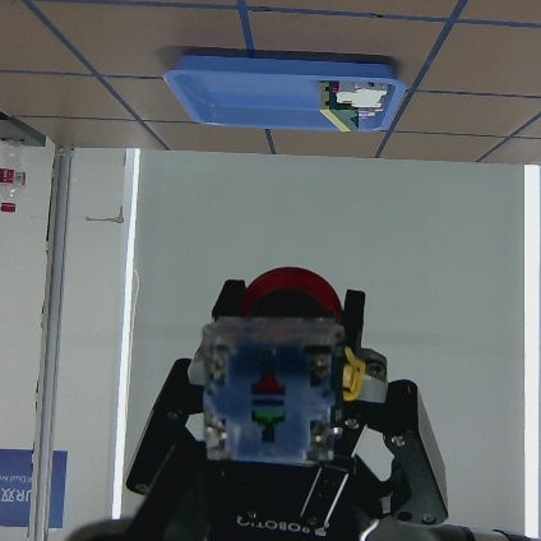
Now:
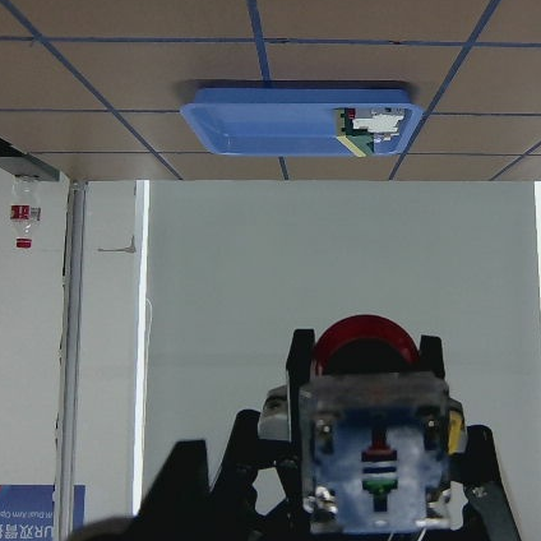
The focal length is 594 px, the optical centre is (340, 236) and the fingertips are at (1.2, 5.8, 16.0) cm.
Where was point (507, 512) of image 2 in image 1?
[424, 462]
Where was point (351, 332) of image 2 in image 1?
[276, 282]
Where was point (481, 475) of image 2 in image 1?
[400, 424]
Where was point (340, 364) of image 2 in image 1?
[259, 311]
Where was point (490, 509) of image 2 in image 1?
[409, 458]
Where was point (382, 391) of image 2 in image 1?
[279, 331]
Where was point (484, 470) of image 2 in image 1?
[403, 420]
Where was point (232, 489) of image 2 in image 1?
[165, 432]
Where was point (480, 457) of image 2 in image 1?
[399, 408]
